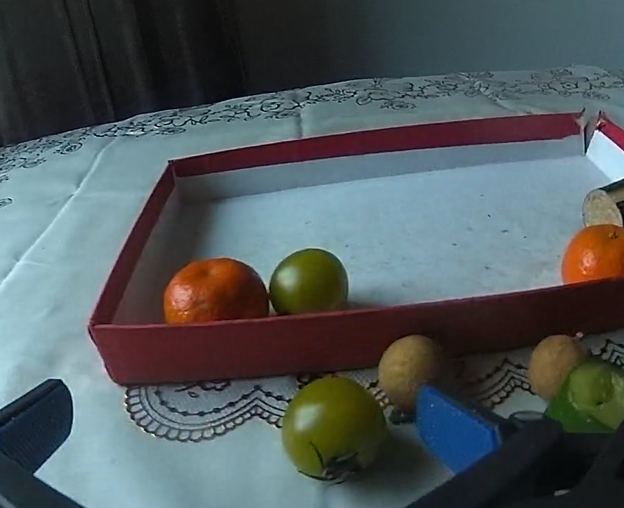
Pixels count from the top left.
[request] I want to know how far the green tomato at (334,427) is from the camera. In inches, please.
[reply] 6.1
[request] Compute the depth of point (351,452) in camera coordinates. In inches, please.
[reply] 6.1
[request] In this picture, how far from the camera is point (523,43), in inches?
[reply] 41.5
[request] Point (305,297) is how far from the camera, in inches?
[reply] 8.6
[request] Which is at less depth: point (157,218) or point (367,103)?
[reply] point (157,218)
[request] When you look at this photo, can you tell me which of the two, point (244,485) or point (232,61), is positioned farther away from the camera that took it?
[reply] point (232,61)
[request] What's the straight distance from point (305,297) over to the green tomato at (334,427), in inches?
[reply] 2.9
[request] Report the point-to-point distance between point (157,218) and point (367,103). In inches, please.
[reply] 12.0
